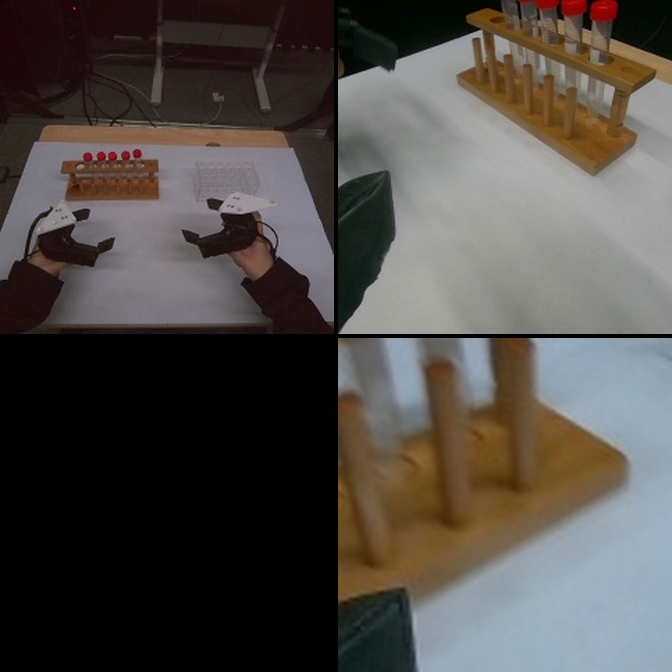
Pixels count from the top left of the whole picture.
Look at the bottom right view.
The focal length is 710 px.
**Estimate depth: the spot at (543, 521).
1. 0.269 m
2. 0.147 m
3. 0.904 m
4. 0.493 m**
1

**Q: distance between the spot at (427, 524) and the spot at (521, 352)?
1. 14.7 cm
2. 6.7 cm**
2

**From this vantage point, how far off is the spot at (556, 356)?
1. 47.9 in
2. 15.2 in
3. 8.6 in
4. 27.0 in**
2

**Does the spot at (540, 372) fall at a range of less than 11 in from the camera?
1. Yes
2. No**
2

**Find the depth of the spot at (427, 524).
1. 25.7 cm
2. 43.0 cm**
1

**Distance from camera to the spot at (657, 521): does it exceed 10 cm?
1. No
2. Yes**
2

